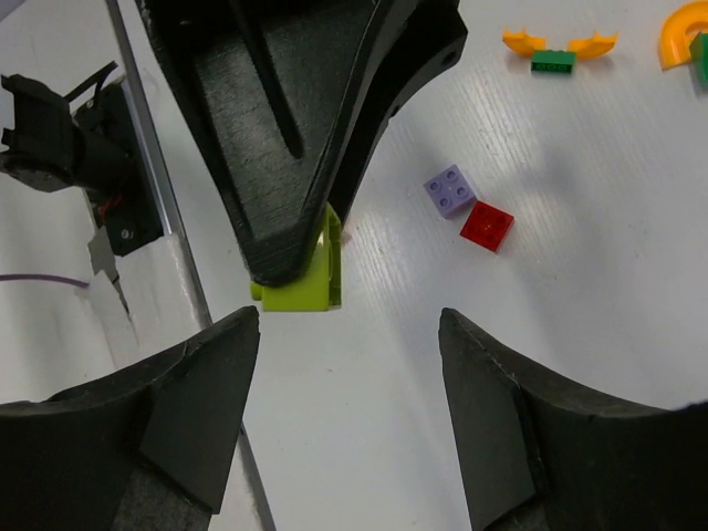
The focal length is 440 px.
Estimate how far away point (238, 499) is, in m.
0.422
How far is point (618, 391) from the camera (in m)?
0.318
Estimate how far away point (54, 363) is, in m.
0.543
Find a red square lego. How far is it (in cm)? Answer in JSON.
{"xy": [488, 226], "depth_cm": 33.9}
